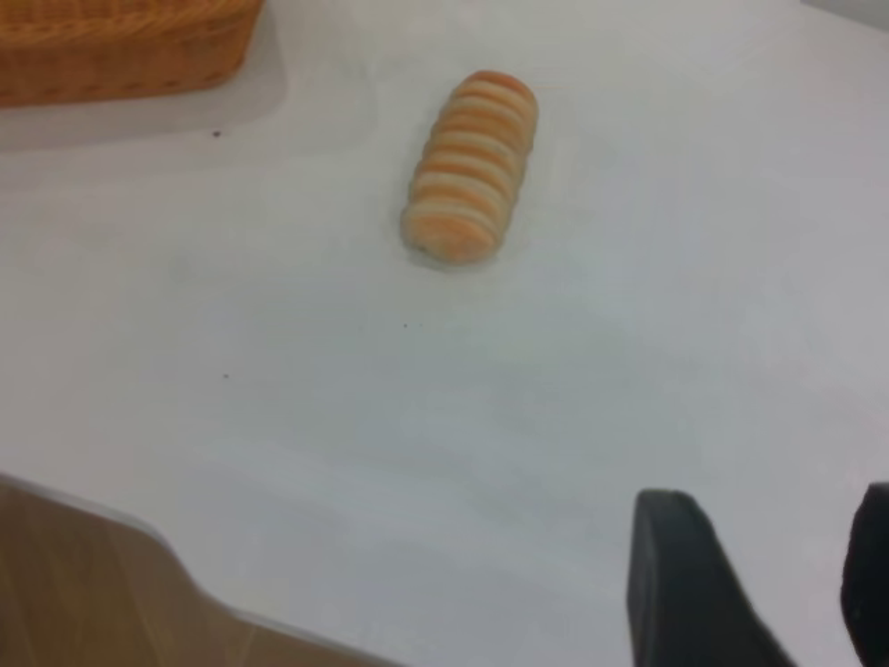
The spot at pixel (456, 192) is 0.038m above the table.
